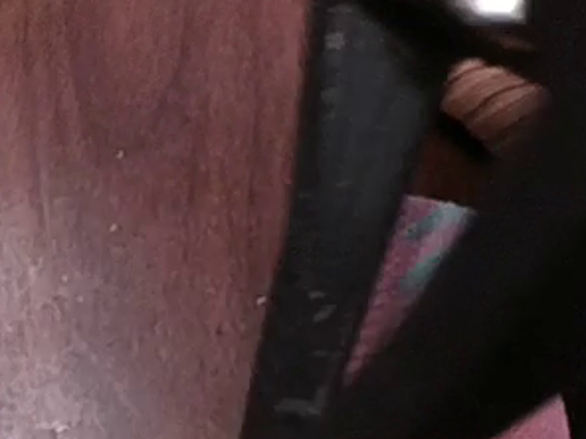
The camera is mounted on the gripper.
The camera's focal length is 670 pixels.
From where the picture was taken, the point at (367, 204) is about 7.0cm away.
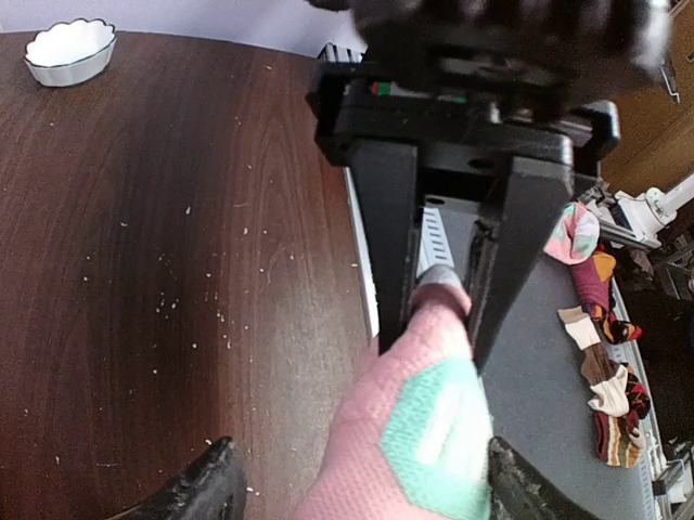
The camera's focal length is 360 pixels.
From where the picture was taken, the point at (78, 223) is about 28.7cm away.
